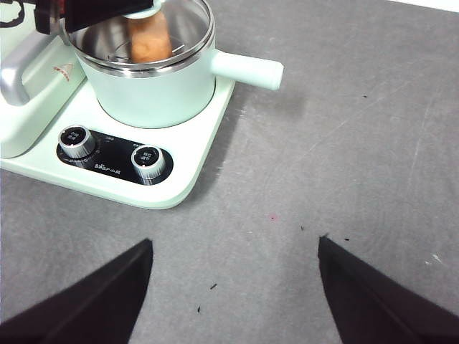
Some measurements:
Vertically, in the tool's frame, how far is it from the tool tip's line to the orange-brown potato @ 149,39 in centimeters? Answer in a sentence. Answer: Looking through the wrist camera, the vertical separation between the gripper's forward line and the orange-brown potato @ 149,39 is 7.7 centimetres up.
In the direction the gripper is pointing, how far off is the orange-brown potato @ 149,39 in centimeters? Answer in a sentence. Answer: Measured along the approach axis, the fingertips are short of the orange-brown potato @ 149,39 by 27.4 centimetres.
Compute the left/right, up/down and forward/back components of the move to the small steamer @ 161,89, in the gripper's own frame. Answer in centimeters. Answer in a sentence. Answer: In the gripper frame, the offset from the fingertips to the small steamer @ 161,89 is 7.8 centimetres to the left, 2.9 centimetres up and 24.5 centimetres forward.
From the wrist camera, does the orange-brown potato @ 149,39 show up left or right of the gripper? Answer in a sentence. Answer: To grasp the orange-brown potato @ 149,39, the jaws have to slide left.
